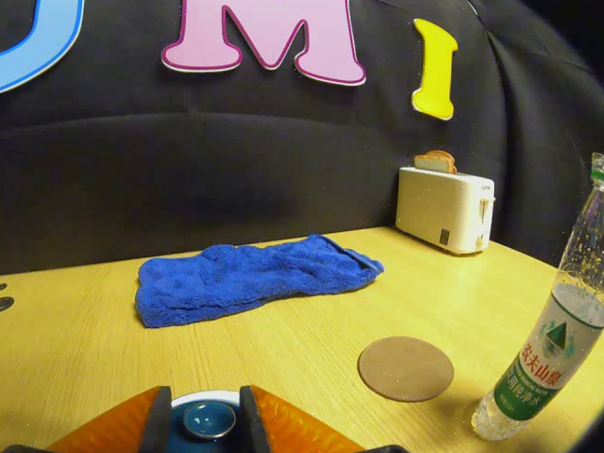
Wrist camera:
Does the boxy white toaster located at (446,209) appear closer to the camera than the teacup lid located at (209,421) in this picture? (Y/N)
N.
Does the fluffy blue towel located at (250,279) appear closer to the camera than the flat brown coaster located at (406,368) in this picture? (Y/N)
N.
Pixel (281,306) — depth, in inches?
I'd estimate 14.4 in.
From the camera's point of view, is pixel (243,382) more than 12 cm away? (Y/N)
Y.
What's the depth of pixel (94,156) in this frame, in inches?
Pixel (94,156) sits about 13.7 in away.
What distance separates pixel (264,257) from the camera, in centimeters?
I'd say 44.6 cm.
